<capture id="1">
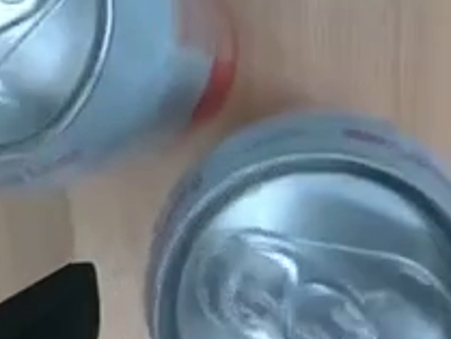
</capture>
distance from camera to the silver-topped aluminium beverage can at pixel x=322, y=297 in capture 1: 0.11 m
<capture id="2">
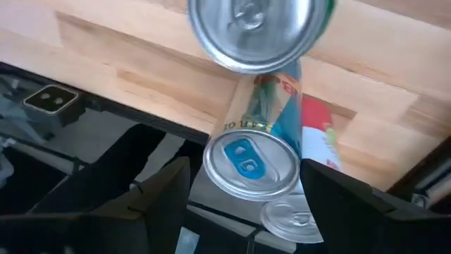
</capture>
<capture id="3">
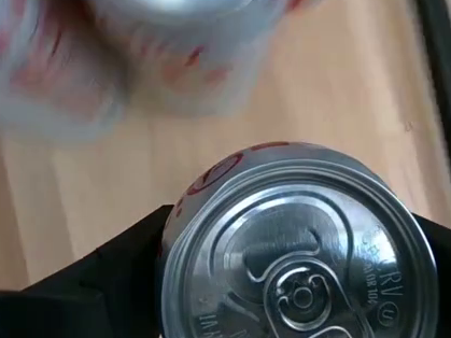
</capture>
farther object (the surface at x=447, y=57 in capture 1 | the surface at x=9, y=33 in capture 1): the surface at x=447, y=57 in capture 1
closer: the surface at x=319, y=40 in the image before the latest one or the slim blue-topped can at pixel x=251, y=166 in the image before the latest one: the slim blue-topped can at pixel x=251, y=166 in the image before the latest one
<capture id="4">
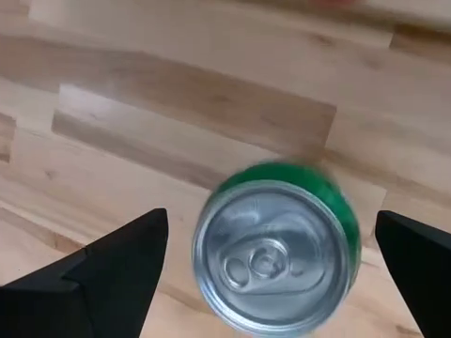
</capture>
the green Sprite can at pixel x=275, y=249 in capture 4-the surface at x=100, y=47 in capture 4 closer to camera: the green Sprite can at pixel x=275, y=249 in capture 4
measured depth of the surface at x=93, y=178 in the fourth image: 0.27 m
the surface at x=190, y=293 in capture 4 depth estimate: 0.25 m
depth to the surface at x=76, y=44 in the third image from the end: 0.26 m
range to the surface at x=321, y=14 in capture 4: 0.20 m
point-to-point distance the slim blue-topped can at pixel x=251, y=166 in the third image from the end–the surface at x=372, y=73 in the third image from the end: 0.16 m
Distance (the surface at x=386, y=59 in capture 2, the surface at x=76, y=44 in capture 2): 0.33 m
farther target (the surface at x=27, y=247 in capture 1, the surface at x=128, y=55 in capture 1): the surface at x=27, y=247 in capture 1
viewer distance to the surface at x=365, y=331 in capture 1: 0.11 m
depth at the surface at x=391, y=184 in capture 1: 0.11 m
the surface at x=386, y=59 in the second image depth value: 0.20 m
